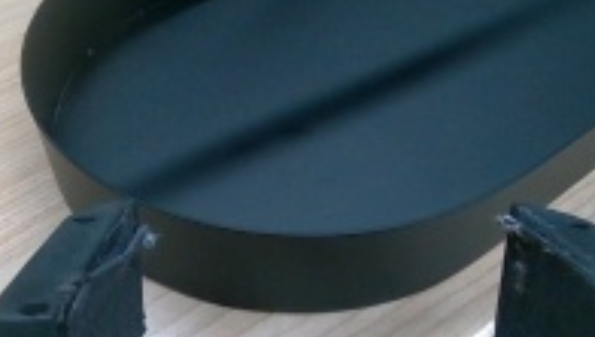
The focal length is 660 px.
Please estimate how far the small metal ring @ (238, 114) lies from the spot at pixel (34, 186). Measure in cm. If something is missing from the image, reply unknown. unknown
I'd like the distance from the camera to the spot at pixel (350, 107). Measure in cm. 20.9
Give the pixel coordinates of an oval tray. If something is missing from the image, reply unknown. (405, 77)
